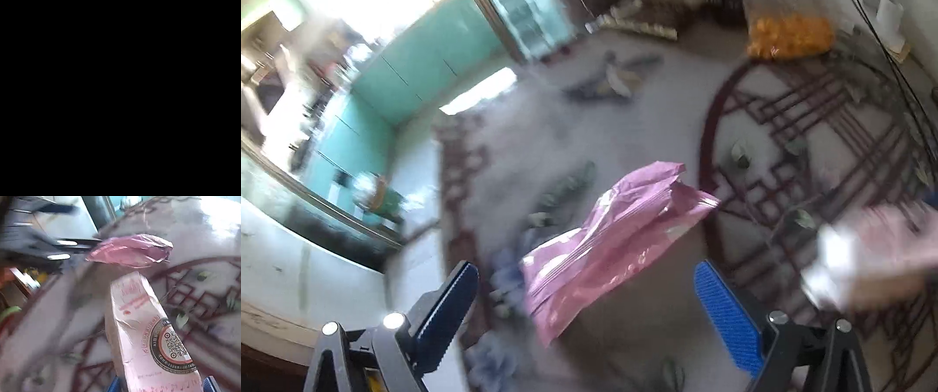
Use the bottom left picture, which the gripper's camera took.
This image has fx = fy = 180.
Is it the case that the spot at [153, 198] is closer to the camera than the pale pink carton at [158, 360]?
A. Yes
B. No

B.

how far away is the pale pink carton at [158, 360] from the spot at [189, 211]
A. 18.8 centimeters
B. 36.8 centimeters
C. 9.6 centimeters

B.

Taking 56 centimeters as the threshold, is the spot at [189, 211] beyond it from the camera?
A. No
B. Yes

A.

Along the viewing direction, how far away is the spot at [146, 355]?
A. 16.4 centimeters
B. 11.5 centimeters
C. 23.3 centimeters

B.

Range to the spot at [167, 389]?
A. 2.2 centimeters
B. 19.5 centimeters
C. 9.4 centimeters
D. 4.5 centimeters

C.

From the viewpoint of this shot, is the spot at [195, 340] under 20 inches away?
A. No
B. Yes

B.

